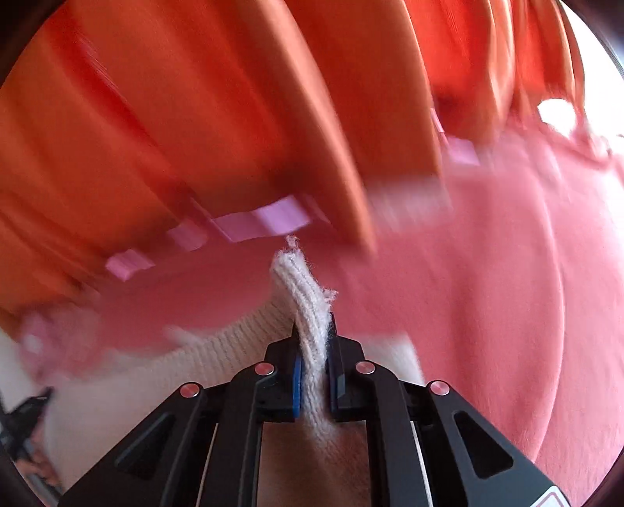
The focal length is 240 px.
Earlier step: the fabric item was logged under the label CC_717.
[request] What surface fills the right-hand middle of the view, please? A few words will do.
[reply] A pink cloth surface
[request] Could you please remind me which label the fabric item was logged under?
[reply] The label CC_717
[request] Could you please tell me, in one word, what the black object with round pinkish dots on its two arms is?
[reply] Gripper
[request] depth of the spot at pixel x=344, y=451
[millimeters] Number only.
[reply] 79
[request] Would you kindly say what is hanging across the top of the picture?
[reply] It is a draped piece of orange fabric.
